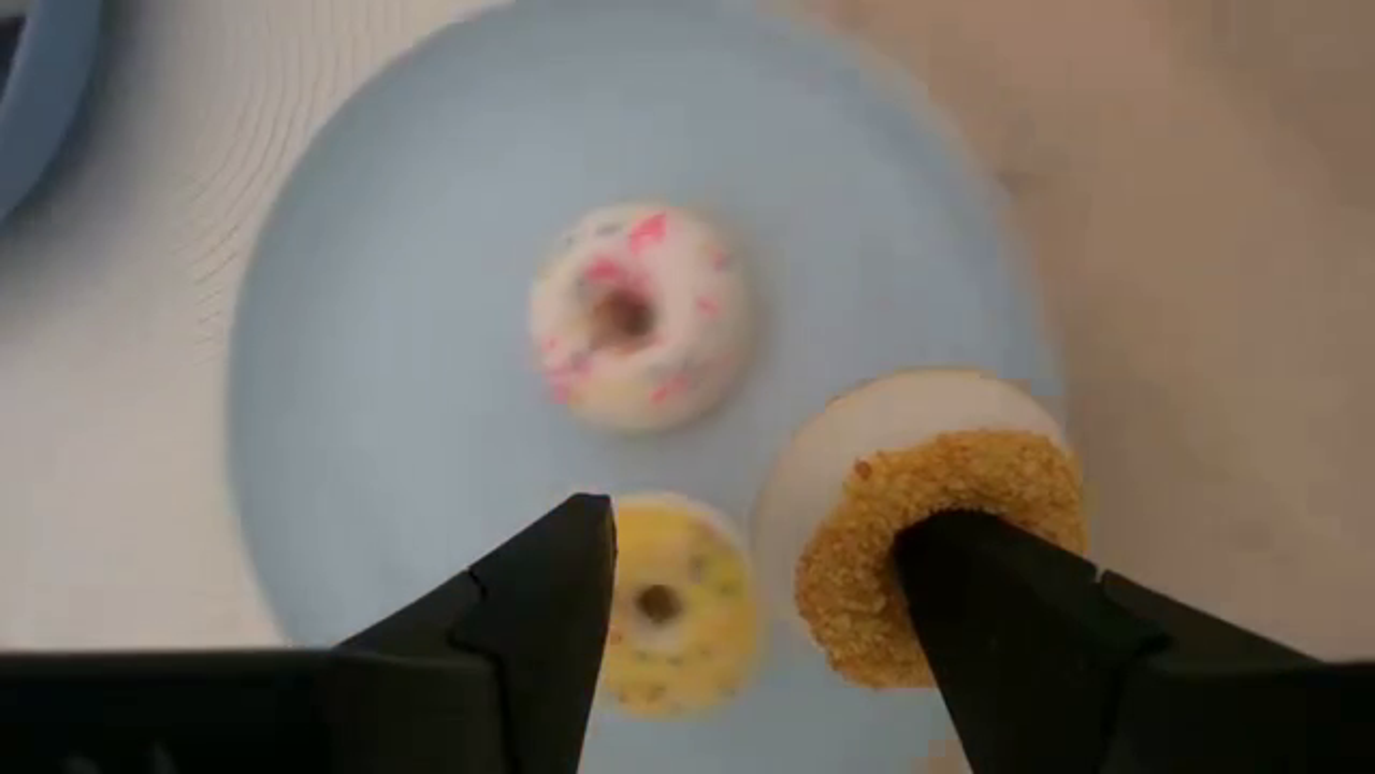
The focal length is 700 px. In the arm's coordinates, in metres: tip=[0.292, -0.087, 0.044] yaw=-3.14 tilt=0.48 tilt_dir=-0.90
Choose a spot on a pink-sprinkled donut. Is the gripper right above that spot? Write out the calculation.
Pink-sprinkled donut: at (624, 317)
Going straight down, the gripper lands at: (755, 510)
Offset right in the image ≈ -0.036 m
Offset up in the image ≈ 0.035 m
Image right, in the arm's axes = (cos(yaw), sin(yaw)) = (cos(-3.14), sin(-3.14)) = (-1.000, -0.002)
Image up, in the arm's axes = (-sin(yaw), cos(yaw)) = (0.002, -1.000)
Move = offset right · image right + offset up · image up = -0.036 · (-1.000, -0.002) + 0.035 · (0.002, -1.000) = (0.036, -0.035) m
Goal = tip + move = (0.292, -0.087) + (0.036, -0.035) = (0.328, -0.122) m
Length of the move = √(0.036² + (-0.035)²) = 0.050 m
Lined up (within 0.02 m)? 0.050 ≥ 0.02, so no
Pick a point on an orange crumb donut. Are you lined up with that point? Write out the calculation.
Orange crumb donut: at (860, 555)
Going straight down, the gripper lands at: (755, 510)
Offset right in the image ≈ 0.017 m
Offset up in the image ≈ -0.004 m
Image right, in the arm's axes = (cos(yaw), sin(yaw)) = (cos(-3.14), sin(-3.14)) = (-1.000, -0.002)
Image up, in the arm's axes = (-sin(yaw), cos(yaw)) = (0.002, -1.000)
Move = offset right · image right + offset up · image up = 0.017 · (-1.000, -0.002) + (-0.004) · (0.002, -1.000) = (-0.017, 0.004) m
Goal = tip + move = (0.292, -0.087) + (-0.017, 0.004) = (0.275, -0.083) m
Length of the move = √((-0.017)² + 0.004²) = 0.017 m
Lined up (within 0.02 m)? 0.017 < 0.02, so yes
